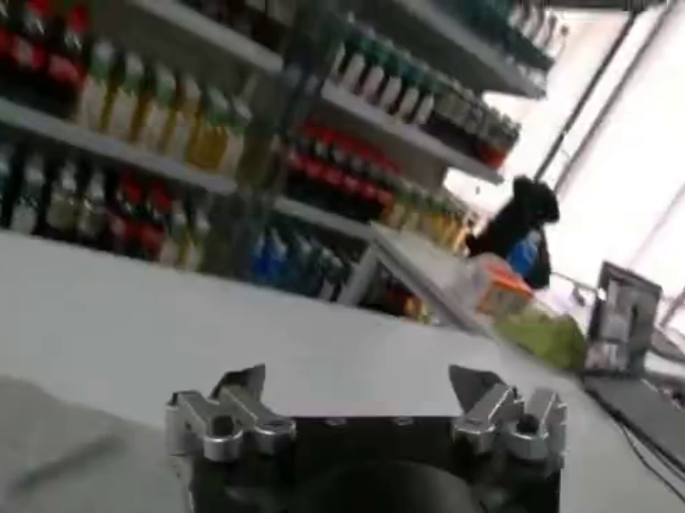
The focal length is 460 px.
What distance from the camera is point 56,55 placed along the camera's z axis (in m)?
1.026

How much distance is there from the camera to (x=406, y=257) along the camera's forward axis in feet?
4.042

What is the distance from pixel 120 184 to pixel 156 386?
1024mm

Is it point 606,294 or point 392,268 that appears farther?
point 392,268

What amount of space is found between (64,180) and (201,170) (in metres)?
0.338

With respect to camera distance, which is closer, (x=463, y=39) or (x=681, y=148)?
(x=463, y=39)

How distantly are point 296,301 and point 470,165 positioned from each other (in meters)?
1.225

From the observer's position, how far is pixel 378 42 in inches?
53.80

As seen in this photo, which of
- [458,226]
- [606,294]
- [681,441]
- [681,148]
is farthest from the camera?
[681,148]

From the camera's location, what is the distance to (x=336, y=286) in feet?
5.341

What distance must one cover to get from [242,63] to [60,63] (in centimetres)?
60.4

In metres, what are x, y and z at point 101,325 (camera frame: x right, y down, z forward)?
(-0.217, 0.062, 0.407)

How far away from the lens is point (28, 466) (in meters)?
0.266

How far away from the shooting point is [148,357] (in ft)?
1.313

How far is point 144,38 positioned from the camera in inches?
53.08

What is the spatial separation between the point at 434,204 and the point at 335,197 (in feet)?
1.305

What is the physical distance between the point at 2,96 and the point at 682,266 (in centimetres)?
351.2

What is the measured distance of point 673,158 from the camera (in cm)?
275.3

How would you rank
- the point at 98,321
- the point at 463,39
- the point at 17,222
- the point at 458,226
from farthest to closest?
the point at 458,226
the point at 463,39
the point at 17,222
the point at 98,321

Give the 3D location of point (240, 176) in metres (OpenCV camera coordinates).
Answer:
(-0.292, -0.229, 1.313)

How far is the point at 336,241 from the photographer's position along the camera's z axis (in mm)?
1721

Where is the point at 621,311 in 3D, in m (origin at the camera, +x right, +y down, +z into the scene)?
(0.609, 0.121, 1.011)

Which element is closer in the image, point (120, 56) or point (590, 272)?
point (120, 56)
